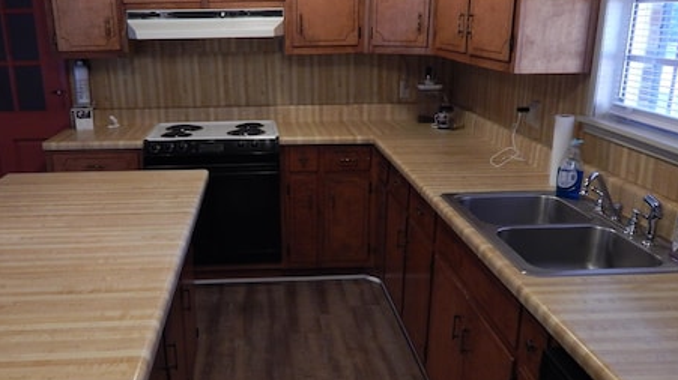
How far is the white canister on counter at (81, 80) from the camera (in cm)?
388.1
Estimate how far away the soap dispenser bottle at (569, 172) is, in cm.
227.5
